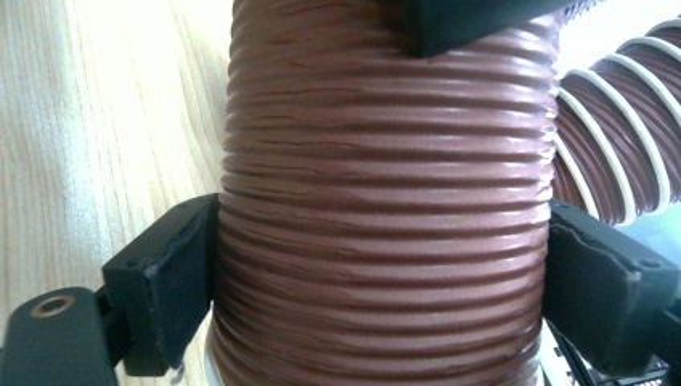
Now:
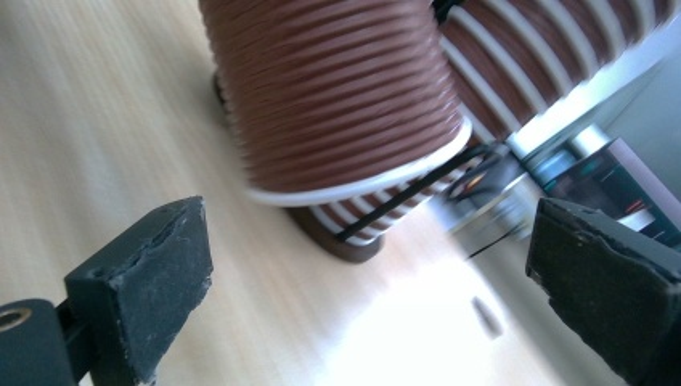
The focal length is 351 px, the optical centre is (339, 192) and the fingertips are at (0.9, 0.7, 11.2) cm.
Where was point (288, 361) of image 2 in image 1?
out of view
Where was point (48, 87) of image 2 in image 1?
[57, 75]
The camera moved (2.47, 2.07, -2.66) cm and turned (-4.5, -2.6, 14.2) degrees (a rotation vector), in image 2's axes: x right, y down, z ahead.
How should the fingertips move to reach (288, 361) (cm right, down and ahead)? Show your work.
In image 1: out of view, so can't triangulate
Estimated depth ≈ 16.2 cm
Right of the camera = (x - centre x) × depth / focal length = (288 - 339) × 16.2 / 351 = -2.4 cm
Down from the camera = (y - centre y) × depth / focal length = (361 - 192) × 16.2 / 351 = 7.8 cm
From the fingertips = (right, down, depth) - fingertips = (-2.4, 7.8, 16.2) - (0.9, 0.7, 11.2) = (-3.3, 7.1, 5.0) cm
Between the fingers? no
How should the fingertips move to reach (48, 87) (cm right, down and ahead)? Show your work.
In image 1: (57, 75)
Lens distortion: small
With the camera's turn undone = (57, 75) rotated by (4.5, 2.6, -14.2) degrees = (54, 119)
Parallax in y = 119 - 87 = 32 px
Pixels from centre = 119 - 192 = -73 px
Depth = (focal length × move down - pixels from centre × move ahead) / parallax = (351 × 2.07 - (-73) × (-2.66)) / 32 = (726.57 - 194.18) / 32 = 532.39 / 32 = 16.6 cm
Right of the camera ≈ -13.9 cm
Down from the camera ≈ -5.1 cm
From the fingertips = (right, down, depth) - fingertips = (-13.9, -5.1, 16.6) - (0.9, 0.7, 11.2) = (-14.8, -5.8, 5.4) cm
Between the fingers? no
